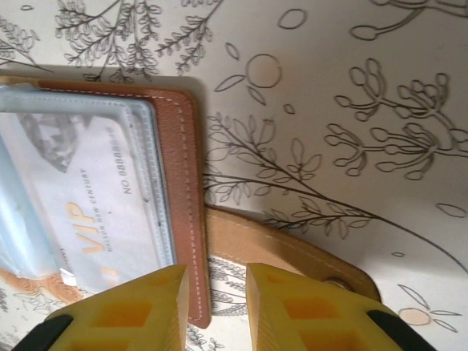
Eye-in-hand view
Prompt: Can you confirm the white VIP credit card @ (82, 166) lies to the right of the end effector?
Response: No

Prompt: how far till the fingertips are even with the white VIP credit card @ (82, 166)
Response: Approx. 2.6 cm

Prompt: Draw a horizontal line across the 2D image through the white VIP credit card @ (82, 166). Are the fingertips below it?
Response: Yes

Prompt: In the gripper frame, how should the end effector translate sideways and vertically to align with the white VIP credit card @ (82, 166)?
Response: Left by 4.6 cm, up by 2.4 cm

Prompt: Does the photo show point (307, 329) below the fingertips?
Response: Yes

